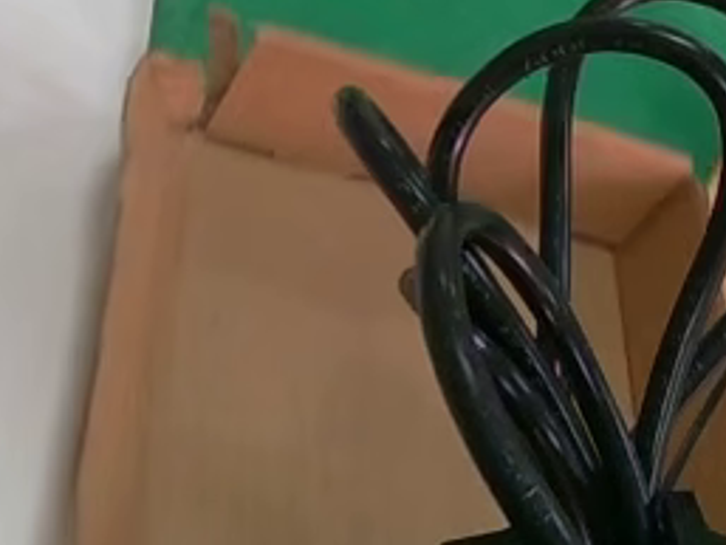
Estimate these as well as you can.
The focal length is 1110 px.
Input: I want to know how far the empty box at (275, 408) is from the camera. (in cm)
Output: 35.2 cm.
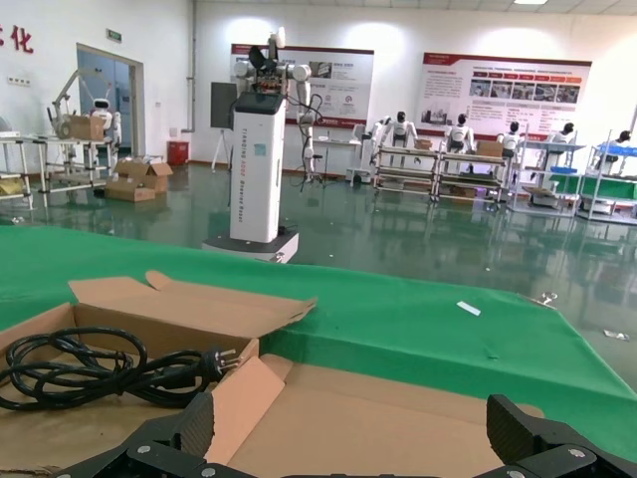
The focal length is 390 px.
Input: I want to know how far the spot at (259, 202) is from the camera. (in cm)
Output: 257.5 cm.
